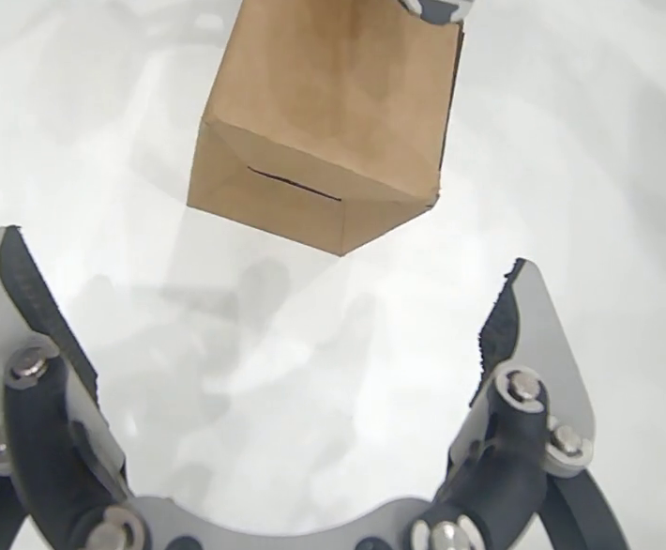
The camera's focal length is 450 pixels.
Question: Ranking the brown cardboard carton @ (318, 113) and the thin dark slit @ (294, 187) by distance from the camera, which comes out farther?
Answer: The thin dark slit sits farther back.

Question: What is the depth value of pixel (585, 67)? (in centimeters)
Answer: Maybe 32.4cm.

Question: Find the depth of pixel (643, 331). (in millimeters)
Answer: 294mm.

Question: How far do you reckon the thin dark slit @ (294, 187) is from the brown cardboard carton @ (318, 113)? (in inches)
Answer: About 1.2in apart.

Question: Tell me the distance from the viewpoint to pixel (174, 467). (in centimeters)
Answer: About 17.5cm from the camera.

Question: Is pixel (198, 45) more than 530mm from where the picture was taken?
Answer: no

